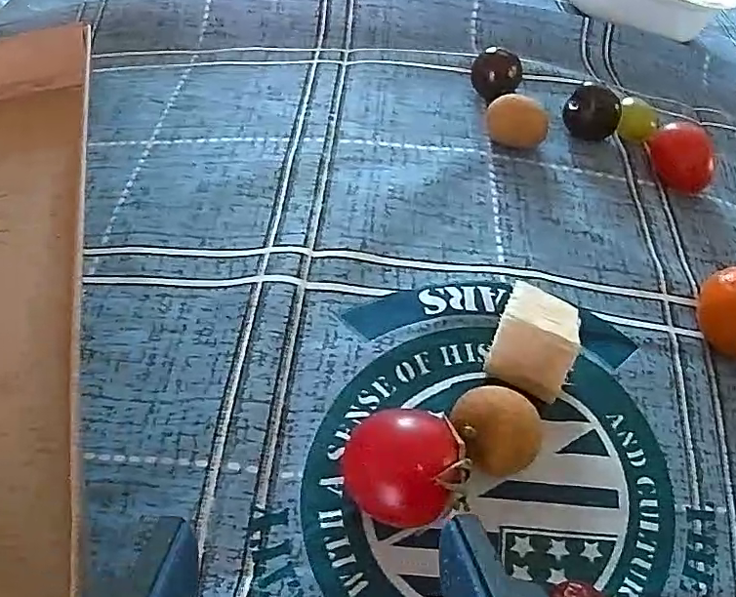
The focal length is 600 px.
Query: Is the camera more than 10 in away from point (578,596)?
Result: No.
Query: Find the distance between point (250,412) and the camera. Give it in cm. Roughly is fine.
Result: It's 18 cm away.
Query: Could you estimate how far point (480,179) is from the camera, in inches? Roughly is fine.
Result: The camera is 10 in from point (480,179).
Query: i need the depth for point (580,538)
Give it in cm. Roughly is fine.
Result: 16 cm, roughly.
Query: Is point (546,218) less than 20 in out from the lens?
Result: Yes.
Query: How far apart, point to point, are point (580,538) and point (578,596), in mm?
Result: Estimated: 28 mm.
